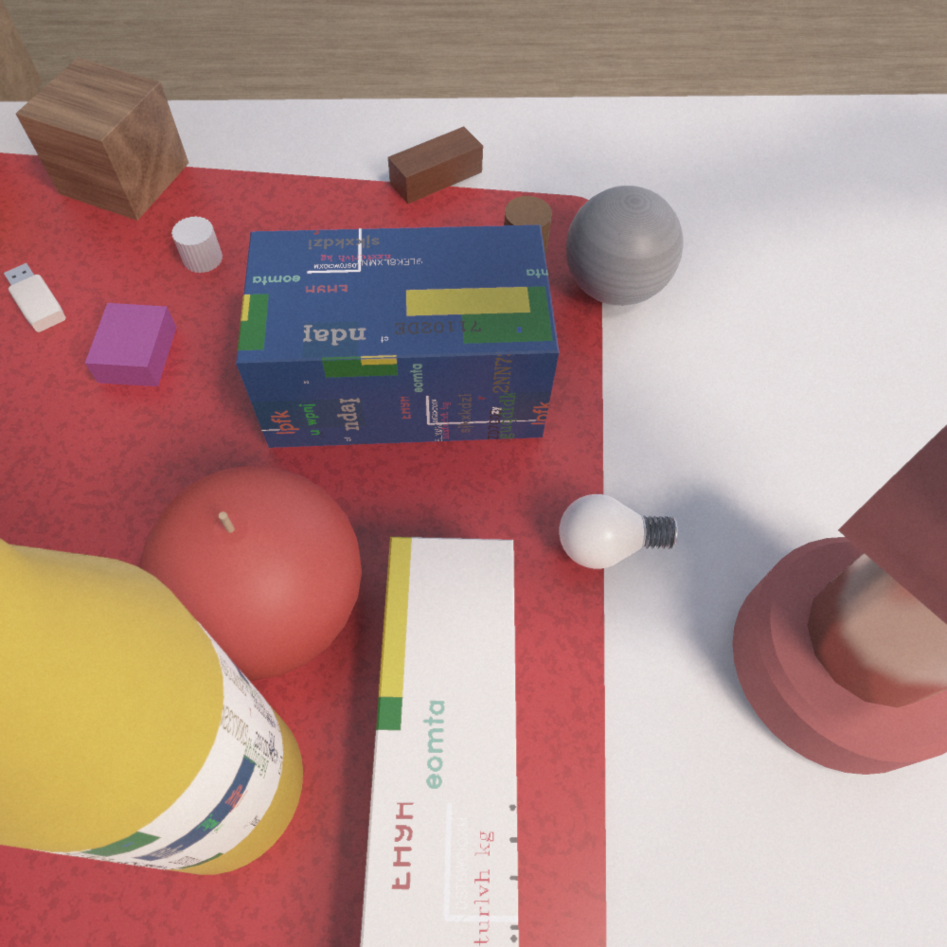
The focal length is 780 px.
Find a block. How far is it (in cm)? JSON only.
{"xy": [132, 345], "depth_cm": 36.2}
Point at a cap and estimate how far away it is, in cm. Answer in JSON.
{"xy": [197, 244], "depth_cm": 38.9}
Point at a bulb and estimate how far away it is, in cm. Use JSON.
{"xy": [611, 531], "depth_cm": 30.6}
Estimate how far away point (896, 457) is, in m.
0.363
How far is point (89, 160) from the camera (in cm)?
39.4
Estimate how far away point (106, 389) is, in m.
0.367
